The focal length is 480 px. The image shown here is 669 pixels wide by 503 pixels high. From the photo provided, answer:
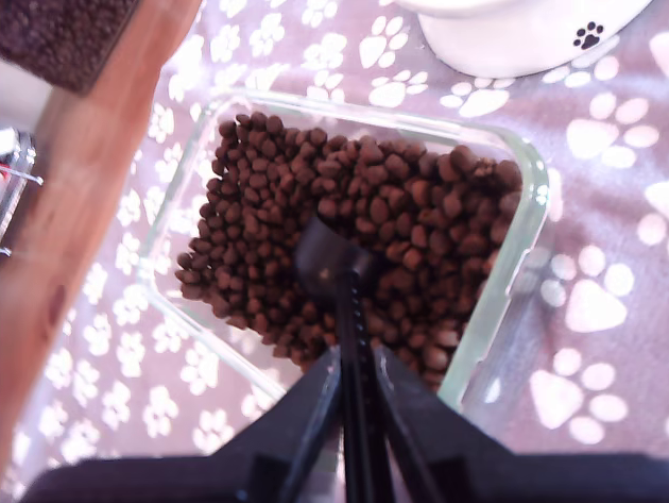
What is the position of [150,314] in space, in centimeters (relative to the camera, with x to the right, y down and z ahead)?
(-13.0, 4.4, 34.2)

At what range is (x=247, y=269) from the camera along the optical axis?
0.792 ft

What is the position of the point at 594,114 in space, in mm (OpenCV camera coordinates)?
(105, -55, 194)

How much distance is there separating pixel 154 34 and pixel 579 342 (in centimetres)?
44.6

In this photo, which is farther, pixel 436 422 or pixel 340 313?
pixel 340 313

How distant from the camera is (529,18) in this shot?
198 millimetres

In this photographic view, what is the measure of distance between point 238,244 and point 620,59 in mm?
189

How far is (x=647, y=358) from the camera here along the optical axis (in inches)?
6.54

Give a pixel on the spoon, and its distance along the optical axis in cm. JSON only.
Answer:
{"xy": [338, 274], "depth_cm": 18.7}

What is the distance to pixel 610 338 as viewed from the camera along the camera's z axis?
0.570 feet

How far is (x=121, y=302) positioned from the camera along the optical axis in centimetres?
36.7

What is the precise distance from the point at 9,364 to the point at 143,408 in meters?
0.228

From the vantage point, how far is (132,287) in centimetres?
36.5

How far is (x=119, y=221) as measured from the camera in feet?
1.308

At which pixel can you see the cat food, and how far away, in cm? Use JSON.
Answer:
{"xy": [355, 224], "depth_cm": 20.2}

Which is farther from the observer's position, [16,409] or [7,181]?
[7,181]

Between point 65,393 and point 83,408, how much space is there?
0.031 m

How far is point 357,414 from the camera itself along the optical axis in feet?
0.330

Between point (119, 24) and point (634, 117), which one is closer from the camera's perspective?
point (634, 117)
